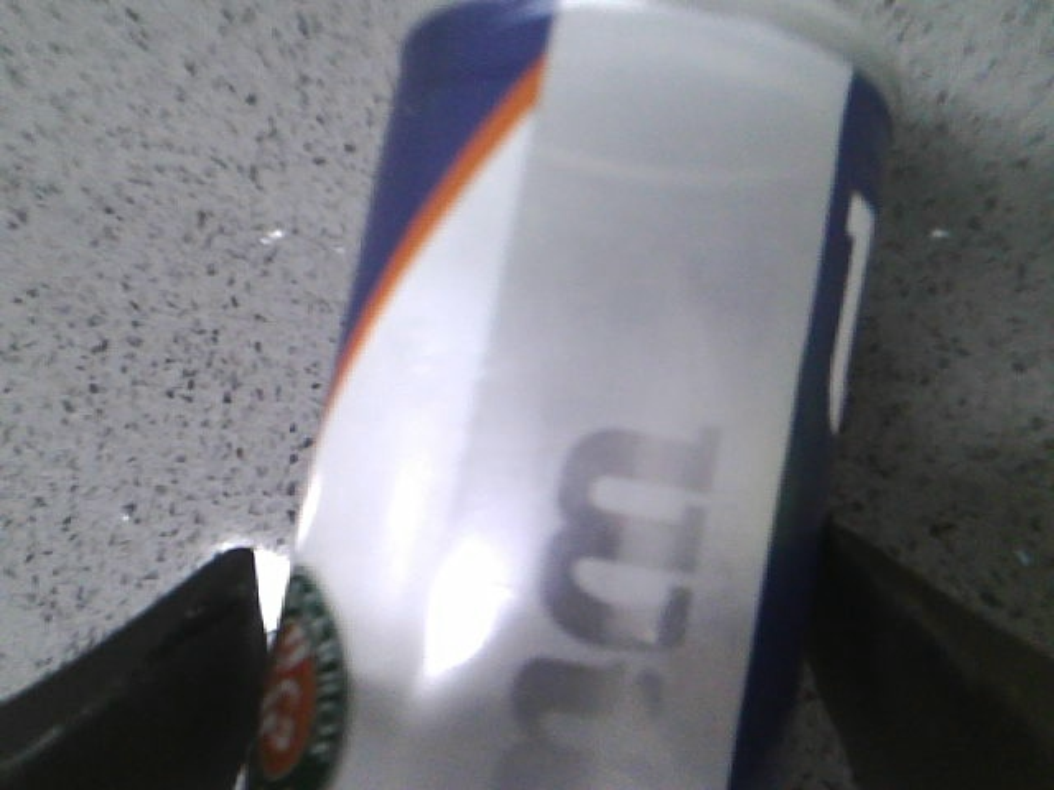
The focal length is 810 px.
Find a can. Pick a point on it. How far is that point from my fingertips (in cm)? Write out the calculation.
Where the fingertips would meet: pixel (542, 598), depth ≈ 11.7 cm
Can: pixel (562, 514), depth ≈ 8.7 cm
Forward = object depth - fingertip depth = 8.7 - 11.7 = -3.0 cm
Right of the fingertips ≈ 0.1 cm
Down from the fingertips ≈ -1.7 cm
Total distance = √(forward² + right² + down²) = √((-3.0)² + 0.1² + (-1.7)²) = 3.4 cm
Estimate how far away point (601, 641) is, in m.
0.086
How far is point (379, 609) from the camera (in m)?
0.090
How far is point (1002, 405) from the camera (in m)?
0.150
